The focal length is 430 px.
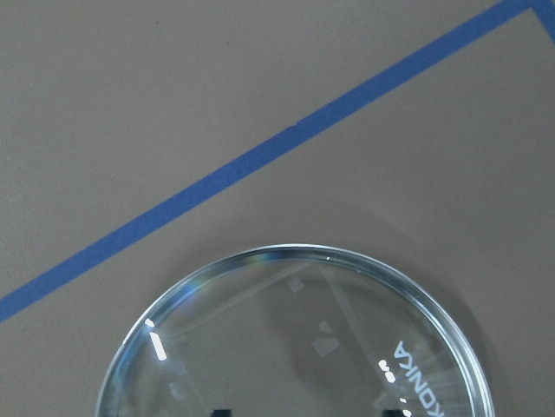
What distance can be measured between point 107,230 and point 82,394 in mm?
81

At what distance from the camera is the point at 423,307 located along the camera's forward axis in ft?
0.66

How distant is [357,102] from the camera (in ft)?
0.69

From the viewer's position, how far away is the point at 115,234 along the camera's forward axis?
0.21 m

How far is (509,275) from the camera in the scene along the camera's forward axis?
202 millimetres

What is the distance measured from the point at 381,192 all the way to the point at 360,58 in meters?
0.07

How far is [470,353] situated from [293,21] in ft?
0.60

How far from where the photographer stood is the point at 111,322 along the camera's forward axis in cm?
20.8

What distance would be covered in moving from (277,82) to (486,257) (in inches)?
5.26

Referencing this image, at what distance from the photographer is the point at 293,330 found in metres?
0.20

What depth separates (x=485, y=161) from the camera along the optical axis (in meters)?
0.20

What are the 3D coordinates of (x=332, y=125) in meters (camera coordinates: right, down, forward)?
(0.010, -0.041, 0.210)

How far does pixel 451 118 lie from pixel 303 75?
0.249 feet

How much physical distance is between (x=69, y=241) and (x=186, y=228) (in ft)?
0.20

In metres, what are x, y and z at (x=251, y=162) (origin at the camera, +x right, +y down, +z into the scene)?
(-0.030, -0.023, 0.209)

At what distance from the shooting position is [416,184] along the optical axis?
0.21 metres

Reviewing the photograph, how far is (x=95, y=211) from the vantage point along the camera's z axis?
0.695 ft

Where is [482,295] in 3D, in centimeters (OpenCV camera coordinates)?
(8.1, 4.2, 20.2)
